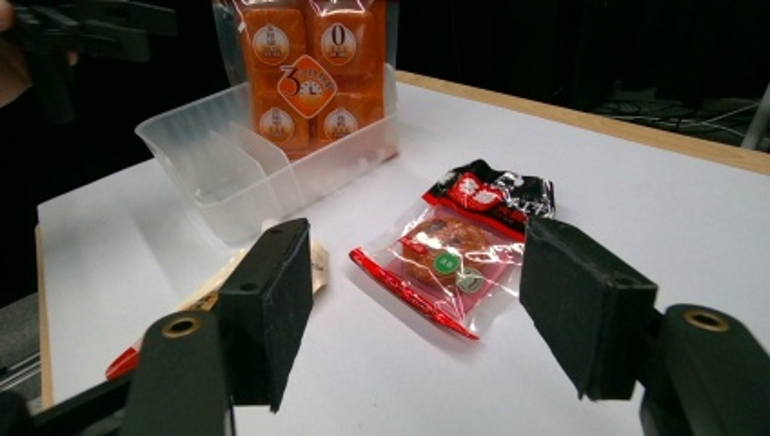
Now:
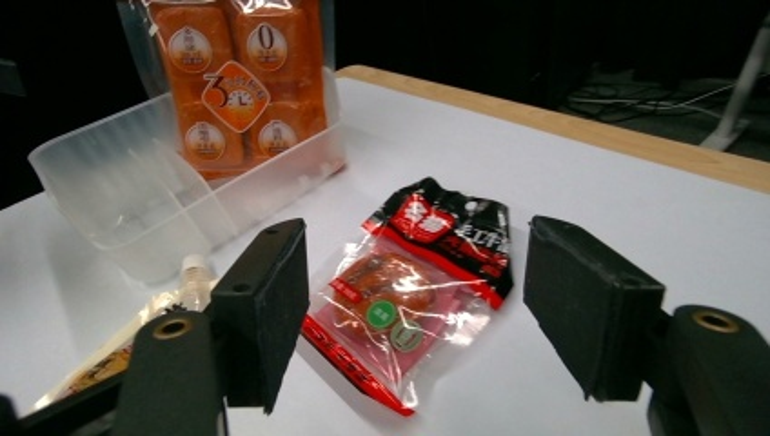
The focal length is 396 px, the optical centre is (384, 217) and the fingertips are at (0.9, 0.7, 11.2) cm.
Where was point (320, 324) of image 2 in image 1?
[391, 272]
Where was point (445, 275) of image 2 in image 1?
[500, 235]
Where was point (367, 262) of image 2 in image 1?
[431, 224]
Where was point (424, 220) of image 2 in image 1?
[476, 194]
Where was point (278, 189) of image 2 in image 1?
[340, 169]
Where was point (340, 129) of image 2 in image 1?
[394, 120]
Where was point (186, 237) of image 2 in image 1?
[262, 204]
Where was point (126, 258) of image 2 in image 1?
[209, 222]
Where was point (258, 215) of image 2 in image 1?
[323, 190]
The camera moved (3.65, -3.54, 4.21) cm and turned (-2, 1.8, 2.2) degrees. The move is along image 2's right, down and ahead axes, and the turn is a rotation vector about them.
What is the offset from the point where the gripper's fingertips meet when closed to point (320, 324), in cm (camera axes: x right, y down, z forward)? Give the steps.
Same point in image 1: (391, 272)
Lens distortion: small
Corrected for the turn = (391, 272) rotated by (2, -1.8, -2.2) degrees = (380, 258)
Parallax in y = 258 − 324 = -66 px
Pixels from centre = 258 − 217 = 41 px
Depth = (focal length × move down − pixels from centre × move ahead) / parallax = (396 × (-3.54) − 41 × 4.21) / (-66) = (-1401.84 − 172.61) / (-66) = -1574.45 / (-66) = 23.9 cm
Right of the camera = (x − centre x) × depth / focal length = (320 − 384) × 23.9 / 396 = -3.9 cm
Down from the camera = (y − centre y) × depth / focal length = (324 − 217) × 23.9 / 396 = 6.5 cm
From the fingertips = (right, down, depth) − fingertips = (-3.9, 6.5, 23.9) − (0.9, 0.7, 11.2) = (-4.8, 5.8, 12.7) cm
Between the fingers? no
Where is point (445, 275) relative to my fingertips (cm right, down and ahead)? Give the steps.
Same point in image 1: (500, 235)
Lens distortion: small
Corrected for the turn = (500, 235) rotated by (2, -1.8, -2.2) degrees = (487, 217)
Parallax in y = 217 − 275 = -58 px
Pixels from centre = 217 − 217 = 0 px
Depth = (focal length × move down − pixels from centre × move ahead) / parallax = (396 × (-3.54) − 0 × 4.21) / (-58) = (-1401.84 − 0) / (-58) = -1401.84 / (-58) = 24.2 cm
Right of the camera = (x − centre x) × depth / focal length = (445 − 384) × 24.2 / 396 = 3.7 cm
Down from the camera = (y − centre y) × depth / focal length = (275 − 217) × 24.2 / 396 = 3.5 cm
From the fingertips = (right, down, depth) − fingertips = (3.7, 3.5, 24.2) − (0.9, 0.7, 11.2) = (2.8, 2.8, 13.0) cm
Between the fingers? no
